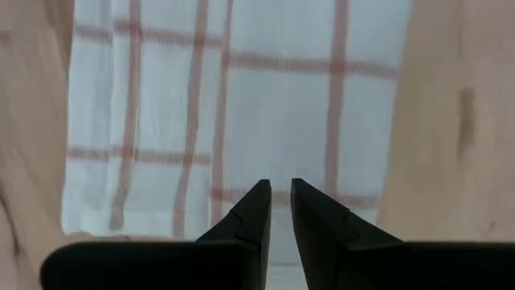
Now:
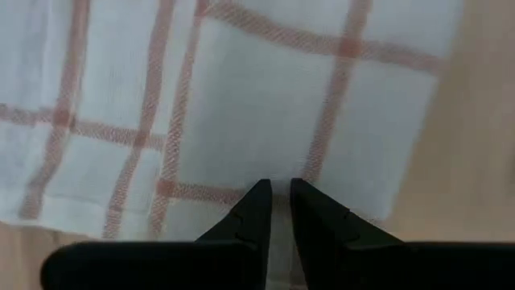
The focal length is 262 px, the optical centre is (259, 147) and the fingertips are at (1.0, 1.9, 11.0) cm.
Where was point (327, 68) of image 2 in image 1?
[324, 85]
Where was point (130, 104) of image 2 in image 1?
[177, 132]
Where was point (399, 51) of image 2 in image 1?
[369, 65]
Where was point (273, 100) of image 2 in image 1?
[289, 118]
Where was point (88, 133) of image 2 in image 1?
[148, 159]
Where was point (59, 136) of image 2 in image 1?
[127, 165]
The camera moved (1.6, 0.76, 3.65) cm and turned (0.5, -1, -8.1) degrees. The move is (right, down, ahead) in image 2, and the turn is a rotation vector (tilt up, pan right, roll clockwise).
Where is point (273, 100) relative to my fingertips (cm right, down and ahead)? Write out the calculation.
Same point in image 1: (289, 118)
Lens distortion: small
Without the rotation = (289, 118) rotated by (-0.5, 1, 8.1) degrees = (297, 125)
Disparity in y = 125 − 100 = 25 px
Pixels from centre = 125 − 147 = -22 px
Depth = (focal length × move down − pixels from centre × move ahead) ÷ disparity = (262 × 0.76 − (-22) × 3.65) ÷ 25 = (199.12 − (-80.3)) ÷ 25 = 279.42 ÷ 25 = 11.2 cm
Right of the camera = (x − centre x) × depth ÷ focal length = (273 − 259) × 11.2 ÷ 262 = 0.6 cm
Down from the camera = (y − centre y) × depth ÷ focal length = (100 − 147) × 11.2 ÷ 262 = -2.0 cm
Offset = (right, down, depth) − fingertips = (0.6, -2.0, 11.2) − (1.0, 1.9, 11.0) = (-0.4, -3.9, 0.2) cm
Between the fingers? no
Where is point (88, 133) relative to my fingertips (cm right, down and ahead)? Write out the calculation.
Same point in image 1: (148, 159)
Lens distortion: small
Without the rotation = (148, 159) rotated by (-0.5, 1, 8.1) degrees = (153, 146)
Disparity in x = 153 − 88 = 65 px
Pixels from centre = 153 − 259 = -106 px
Depth = (focal length × move right − pixels from centre × move ahead) ÷ disparity = (262 × 1.6 − (-106) × 3.65) ÷ 65 = (419.2 − (-386.9)) ÷ 65 = 806.1 ÷ 65 = 12.4 cm
Right of the camera = (x − centre x) × depth ÷ focal length = (88 − 259) × 12.4 ÷ 262 = -8.1 cm
Down from the camera = (y − centre y) × depth ÷ focal length = (133 − 147) × 12.4 ÷ 262 = -0.7 cm
Offset = (right, down, depth) − fingertips = (-8.1, -0.7, 12.4) − (1.0, 1.9, 11.0) = (-9.1, -2.6, 1.4) cm
Between the fingers? no
